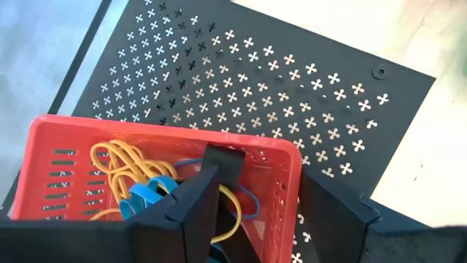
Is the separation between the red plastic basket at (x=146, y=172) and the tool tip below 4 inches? Yes
